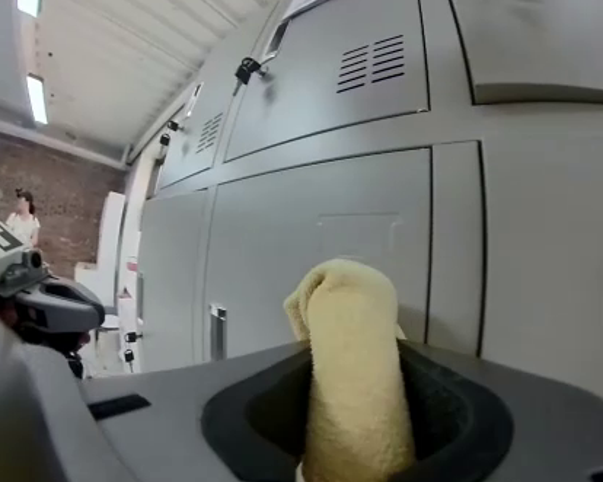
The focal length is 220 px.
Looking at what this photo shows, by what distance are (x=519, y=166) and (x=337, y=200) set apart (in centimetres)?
12.7

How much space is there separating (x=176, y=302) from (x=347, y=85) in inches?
14.78

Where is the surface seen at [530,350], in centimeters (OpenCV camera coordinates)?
(11.5, 6.2, 6.9)

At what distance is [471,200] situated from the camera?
10.1cm

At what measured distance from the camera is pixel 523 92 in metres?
0.075

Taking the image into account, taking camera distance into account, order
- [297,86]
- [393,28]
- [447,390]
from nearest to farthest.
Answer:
[447,390] → [393,28] → [297,86]

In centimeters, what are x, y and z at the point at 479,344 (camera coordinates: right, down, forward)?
(9.4, 6.0, 8.9)

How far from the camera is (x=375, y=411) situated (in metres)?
0.070

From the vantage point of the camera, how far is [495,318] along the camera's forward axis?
0.085 metres

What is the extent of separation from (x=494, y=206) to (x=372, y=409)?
0.121 meters

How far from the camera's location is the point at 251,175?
245mm

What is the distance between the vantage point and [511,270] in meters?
0.082

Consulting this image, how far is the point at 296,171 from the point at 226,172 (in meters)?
0.130

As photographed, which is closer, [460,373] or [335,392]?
[460,373]

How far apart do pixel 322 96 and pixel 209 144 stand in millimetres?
229

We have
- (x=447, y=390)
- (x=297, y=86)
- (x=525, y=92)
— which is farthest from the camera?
(x=297, y=86)

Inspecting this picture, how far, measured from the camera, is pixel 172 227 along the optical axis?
38.4 centimetres

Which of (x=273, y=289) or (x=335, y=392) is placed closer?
(x=335, y=392)

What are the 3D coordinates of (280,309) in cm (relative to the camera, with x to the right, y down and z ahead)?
(-1.9, 5.9, 19.1)

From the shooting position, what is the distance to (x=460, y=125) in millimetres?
107

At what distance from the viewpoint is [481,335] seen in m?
0.089

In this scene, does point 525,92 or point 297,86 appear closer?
point 525,92

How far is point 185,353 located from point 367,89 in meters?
0.408
